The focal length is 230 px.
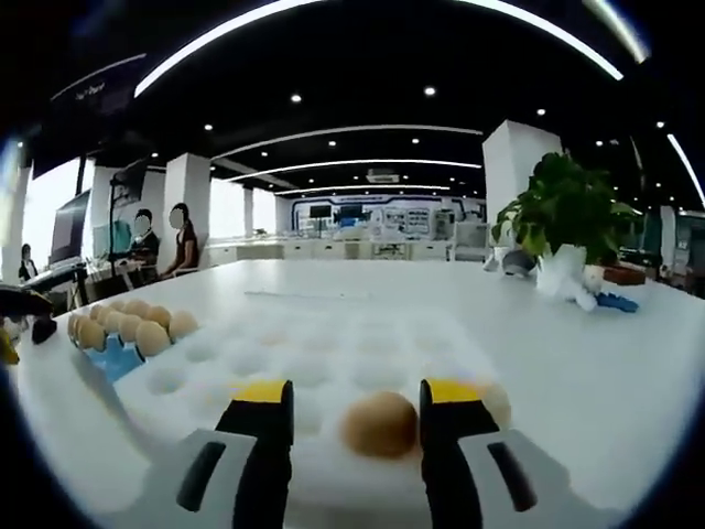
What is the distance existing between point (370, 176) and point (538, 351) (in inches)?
240.18

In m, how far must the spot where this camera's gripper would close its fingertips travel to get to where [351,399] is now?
0.032

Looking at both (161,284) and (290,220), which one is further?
(290,220)

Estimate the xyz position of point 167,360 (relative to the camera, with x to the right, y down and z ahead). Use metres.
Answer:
(-0.172, 0.080, 0.149)

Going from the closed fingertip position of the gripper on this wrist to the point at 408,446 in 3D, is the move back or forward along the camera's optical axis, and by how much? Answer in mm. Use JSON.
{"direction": "back", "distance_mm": 39}

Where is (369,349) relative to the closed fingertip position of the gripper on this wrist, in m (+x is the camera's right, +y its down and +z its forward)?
(0.001, 0.014, 0.077)

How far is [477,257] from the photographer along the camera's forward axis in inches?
104.03

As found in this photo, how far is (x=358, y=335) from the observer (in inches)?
9.24

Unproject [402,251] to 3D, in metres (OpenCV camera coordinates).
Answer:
(0.638, -0.300, 3.178)

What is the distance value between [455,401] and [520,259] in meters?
0.784

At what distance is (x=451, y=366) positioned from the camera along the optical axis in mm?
171

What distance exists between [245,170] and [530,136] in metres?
6.295

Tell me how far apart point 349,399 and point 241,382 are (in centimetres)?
8.1

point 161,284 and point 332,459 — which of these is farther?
point 161,284

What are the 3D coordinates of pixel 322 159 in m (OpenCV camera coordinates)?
(-0.859, -2.859, 5.290)

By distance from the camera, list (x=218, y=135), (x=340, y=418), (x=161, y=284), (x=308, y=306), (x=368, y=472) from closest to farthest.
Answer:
(x=368, y=472) → (x=340, y=418) → (x=308, y=306) → (x=161, y=284) → (x=218, y=135)

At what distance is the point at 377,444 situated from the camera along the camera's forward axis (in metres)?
0.090

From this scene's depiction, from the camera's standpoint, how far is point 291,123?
333.5cm

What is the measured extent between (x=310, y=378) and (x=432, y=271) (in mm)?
671

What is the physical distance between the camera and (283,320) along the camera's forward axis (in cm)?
27.5

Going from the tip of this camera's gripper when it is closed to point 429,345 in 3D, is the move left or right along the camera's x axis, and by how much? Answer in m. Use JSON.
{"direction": "right", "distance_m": 0.059}

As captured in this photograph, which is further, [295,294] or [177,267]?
[177,267]

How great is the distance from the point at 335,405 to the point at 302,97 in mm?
3664

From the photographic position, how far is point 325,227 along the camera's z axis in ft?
20.329

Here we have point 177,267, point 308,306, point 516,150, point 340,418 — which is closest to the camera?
point 340,418

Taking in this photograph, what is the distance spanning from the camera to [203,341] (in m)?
0.198

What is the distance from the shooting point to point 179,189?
3.309 metres
